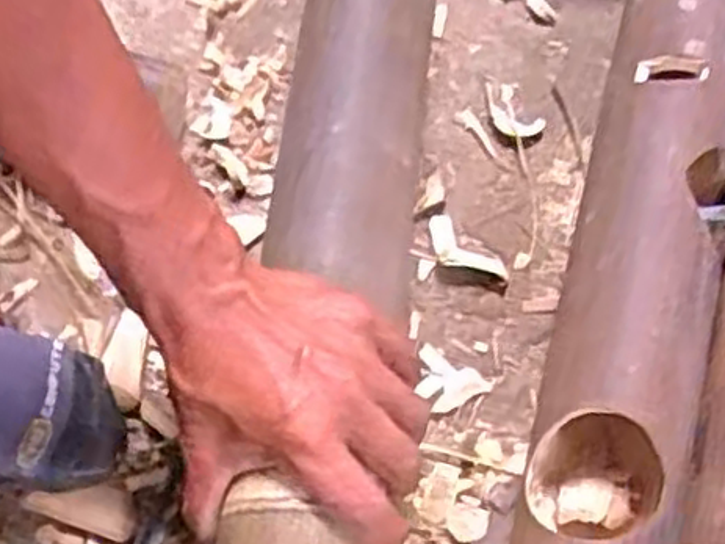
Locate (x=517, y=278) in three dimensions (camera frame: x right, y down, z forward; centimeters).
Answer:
(9.2, 0.6, 60.4)

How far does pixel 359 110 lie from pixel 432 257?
0.360 ft

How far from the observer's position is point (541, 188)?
63.1 centimetres

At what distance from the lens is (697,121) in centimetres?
55.4

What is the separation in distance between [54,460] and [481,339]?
25.2cm

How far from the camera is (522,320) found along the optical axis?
594mm

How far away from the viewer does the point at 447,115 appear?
657mm

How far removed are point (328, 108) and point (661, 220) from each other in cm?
18.4

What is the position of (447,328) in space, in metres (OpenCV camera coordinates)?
(0.050, 0.035, 0.591)

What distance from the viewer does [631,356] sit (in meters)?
0.50

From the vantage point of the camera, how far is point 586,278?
53.7 cm

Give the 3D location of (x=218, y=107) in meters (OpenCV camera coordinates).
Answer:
(-0.093, -0.104, 0.660)

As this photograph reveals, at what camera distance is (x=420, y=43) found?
55.0 centimetres

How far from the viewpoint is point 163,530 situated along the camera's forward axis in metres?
0.53

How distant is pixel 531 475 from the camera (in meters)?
0.51

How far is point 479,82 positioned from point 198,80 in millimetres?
182
